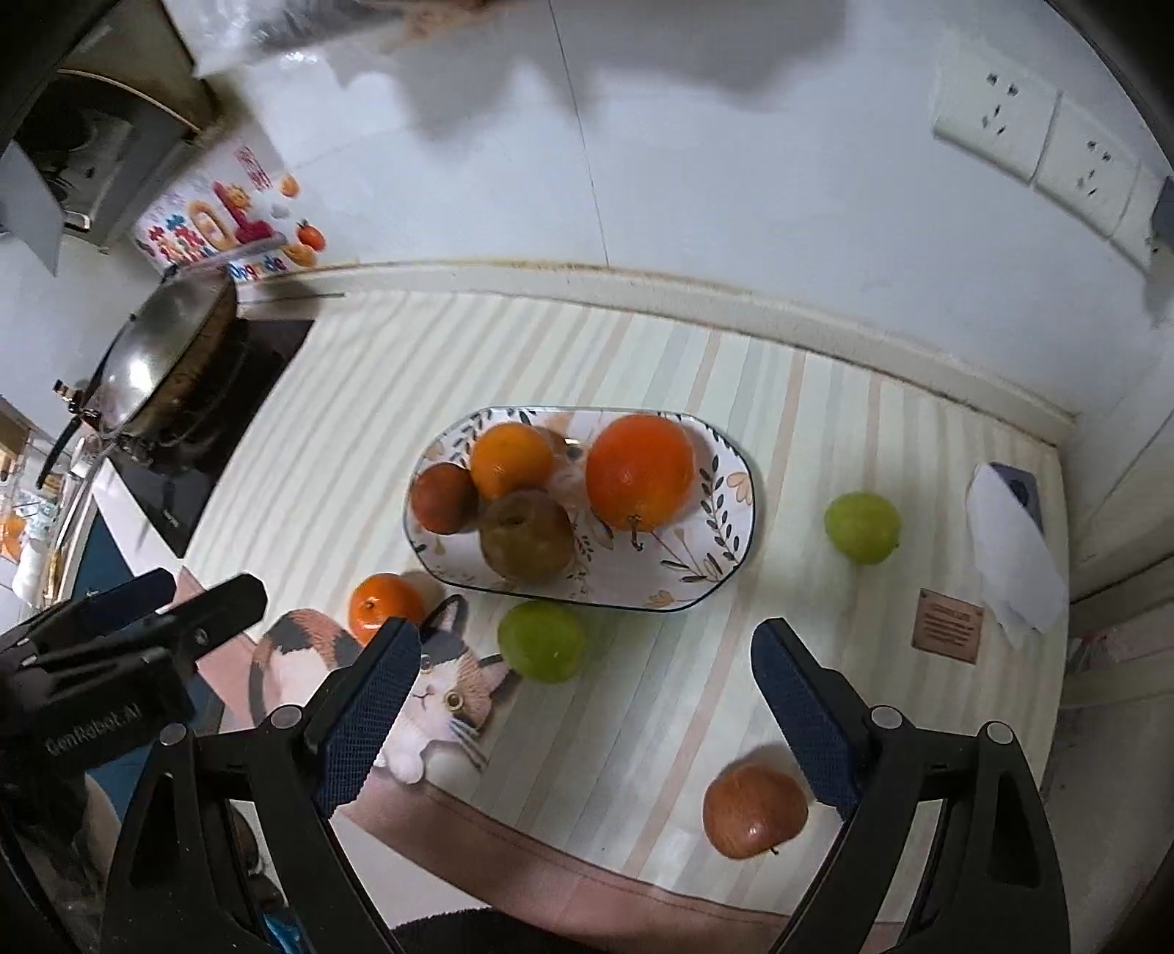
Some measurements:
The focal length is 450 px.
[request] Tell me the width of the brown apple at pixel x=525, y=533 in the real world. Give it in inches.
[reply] 2.5 in.
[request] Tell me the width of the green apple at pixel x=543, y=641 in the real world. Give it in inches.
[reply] 2.3 in.
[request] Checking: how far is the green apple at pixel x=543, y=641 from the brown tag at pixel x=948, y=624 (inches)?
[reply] 12.4 in.
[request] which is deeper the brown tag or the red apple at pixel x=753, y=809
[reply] The brown tag.
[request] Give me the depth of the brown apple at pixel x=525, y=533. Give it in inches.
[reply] 11.4 in.
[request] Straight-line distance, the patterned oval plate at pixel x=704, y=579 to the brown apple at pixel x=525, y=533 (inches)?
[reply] 4.9 in.
